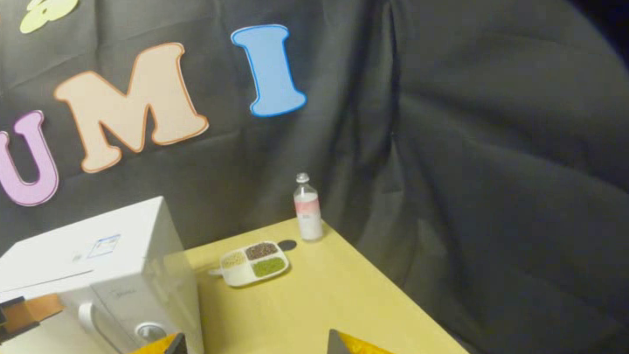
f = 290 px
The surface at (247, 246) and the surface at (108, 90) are 666 mm apart.
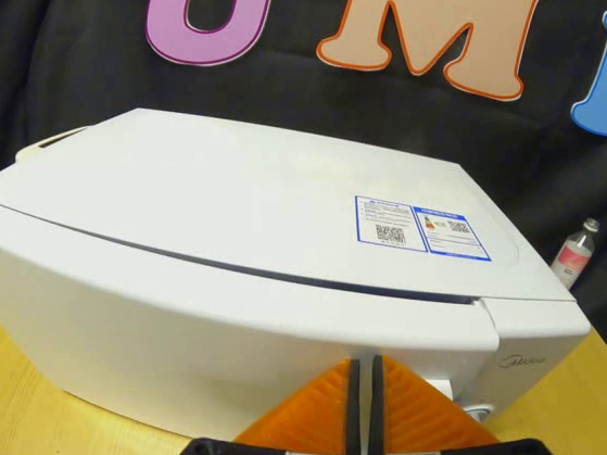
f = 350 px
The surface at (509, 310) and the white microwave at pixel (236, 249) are 147 mm apart.
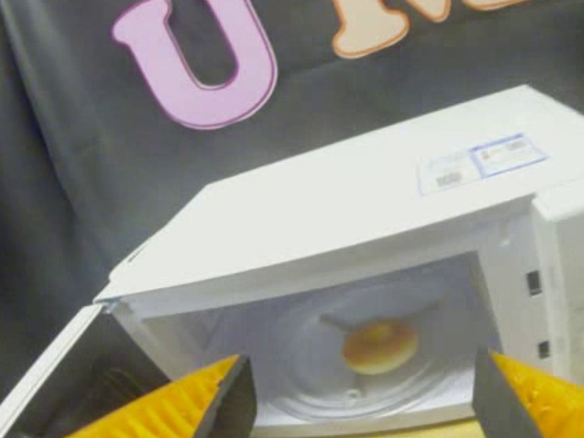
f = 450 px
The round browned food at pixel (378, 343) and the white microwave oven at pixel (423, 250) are 256 mm apart.
